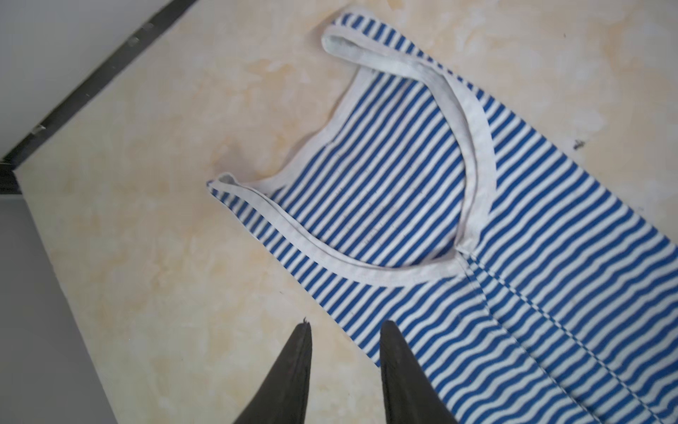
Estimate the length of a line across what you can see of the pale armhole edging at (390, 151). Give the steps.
Physical span ≈ 19.0 cm
Opposite edges: (314, 260), (446, 73)
Apparent span = √((446 − 314)² + (260 − 73)²) = 229 px
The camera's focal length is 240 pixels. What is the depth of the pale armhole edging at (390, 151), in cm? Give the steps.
Distance from the camera = focal length × physical span / apparent span = 240 × 19.0 / 229 = 19.9 cm
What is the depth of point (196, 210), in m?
0.249
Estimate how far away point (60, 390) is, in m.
0.281
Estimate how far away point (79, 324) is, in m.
0.289
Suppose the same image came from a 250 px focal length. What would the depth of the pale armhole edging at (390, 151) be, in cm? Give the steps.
Distance from the camera = focal length × physical span / apparent span = 250 × 19.0 / 229 = 20.7 cm
